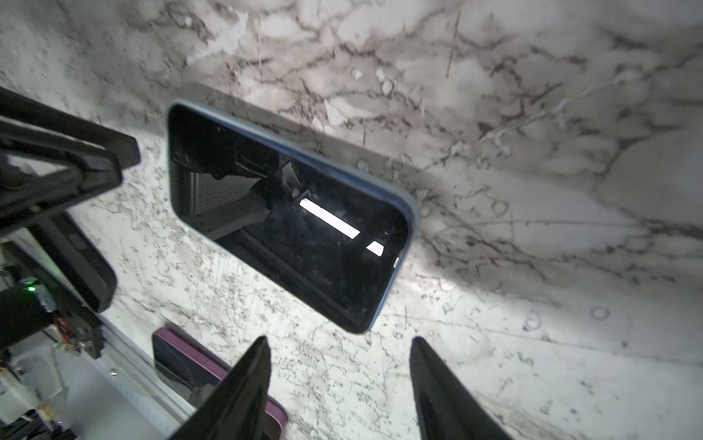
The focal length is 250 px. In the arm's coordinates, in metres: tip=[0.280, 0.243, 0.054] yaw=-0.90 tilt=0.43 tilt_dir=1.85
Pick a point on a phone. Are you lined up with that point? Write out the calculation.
Phone: pixel (318, 223)
Where the gripper would land: (365, 298)
Gap right in the image: about -0.027 m
Gap up in the image: about 0.034 m
Image right, in the arm's axes = (cos(yaw), sin(yaw)) = (cos(-0.90), sin(-0.90)) = (0.622, -0.783)
Image up, in the arm's axes = (-sin(yaw), cos(yaw)) = (0.783, 0.622)
Move = gap right * image right + gap up * image up = -0.027 * (0.622, -0.783) + 0.034 * (0.783, 0.622) = (0.010, 0.042) m
Goal = tip + move = (0.280, 0.243) + (0.010, 0.042) = (0.290, 0.285) m
Length of the move = sqrt(0.010^2 + 0.042^2) = 0.043 m
Lined up (within 0.02 m)? 0.043 >= 0.02, so no
